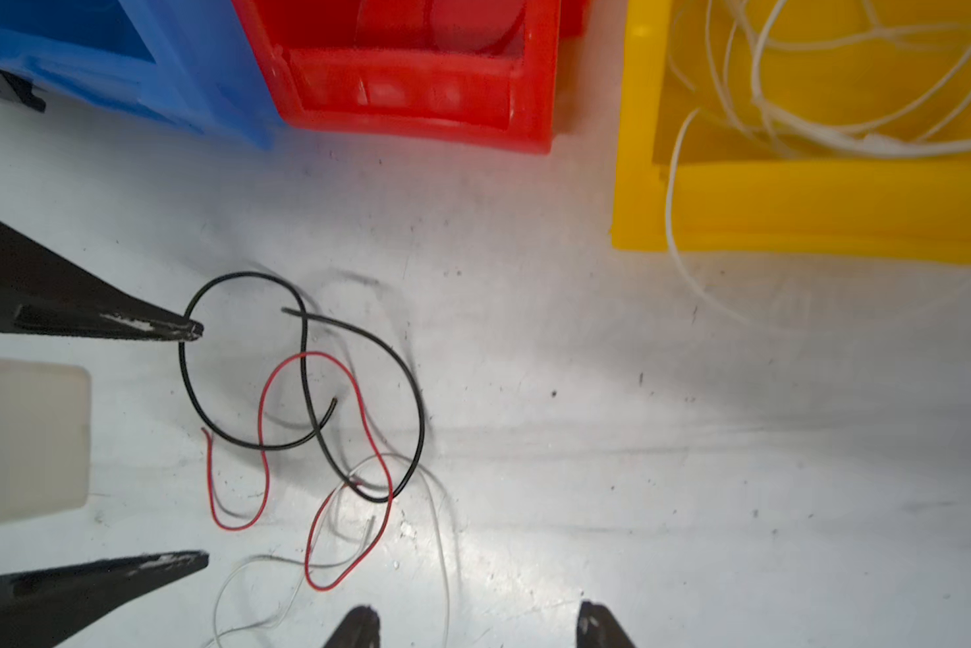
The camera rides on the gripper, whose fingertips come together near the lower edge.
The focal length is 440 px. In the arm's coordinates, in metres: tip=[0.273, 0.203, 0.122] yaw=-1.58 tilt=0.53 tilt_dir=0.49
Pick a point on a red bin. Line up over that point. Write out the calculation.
Red bin: pixel (431, 59)
Spot straight below the gripper: (544, 498)
Error right in the image ≈ -0.035 m
Error up in the image ≈ 0.157 m
Image right, in the arm's axes = (cos(yaw), sin(yaw)) = (cos(-1.58), sin(-1.58)) = (-0.009, -1.000)
Image up, in the arm's axes = (-sin(yaw), cos(yaw)) = (1.000, -0.009)
Move = error right · image right + error up · image up = -0.035 · (-0.009, -1.000) + 0.157 · (1.000, -0.009) = (0.157, 0.034) m
Target = tip + move = (0.273, 0.203) + (0.157, 0.034) = (0.430, 0.237) m
Distance to move = √(0.157² + 0.034²) = 0.161 m
Lined up before the move (within 0.02 m)? 0.161 ≥ 0.02, so no
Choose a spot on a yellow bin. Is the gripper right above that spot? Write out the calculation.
Yellow bin: pixel (940, 207)
Spot straight below the gripper: (544, 498)
Error right in the image ≈ 0.116 m
Error up in the image ≈ 0.096 m
Image right, in the arm's axes = (cos(yaw), sin(yaw)) = (cos(-1.58), sin(-1.58)) = (-0.009, -1.000)
Image up, in the arm's axes = (-sin(yaw), cos(yaw)) = (1.000, -0.009)
Move = error right · image right + error up · image up = 0.116 · (-0.009, -1.000) + 0.096 · (1.000, -0.009) = (0.095, -0.117) m
Target = tip + move = (0.273, 0.203) + (0.095, -0.117) = (0.368, 0.086) m
Distance to move = √(0.095² + (-0.117)²) = 0.151 m
Lined up (within 0.02 m)? 0.151 ≥ 0.02, so no
